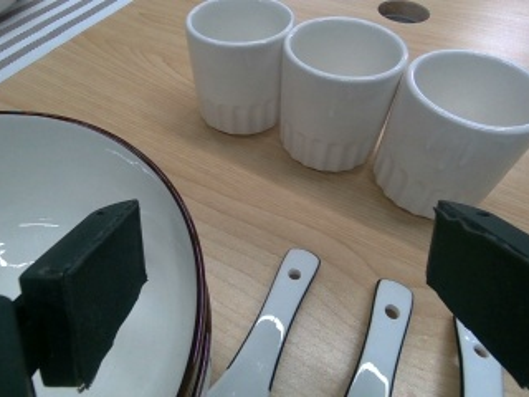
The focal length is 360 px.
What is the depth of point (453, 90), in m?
0.191
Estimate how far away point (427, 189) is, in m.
0.180
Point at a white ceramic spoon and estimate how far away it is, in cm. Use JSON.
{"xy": [369, 364], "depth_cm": 14.3}
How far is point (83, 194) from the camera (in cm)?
12.5
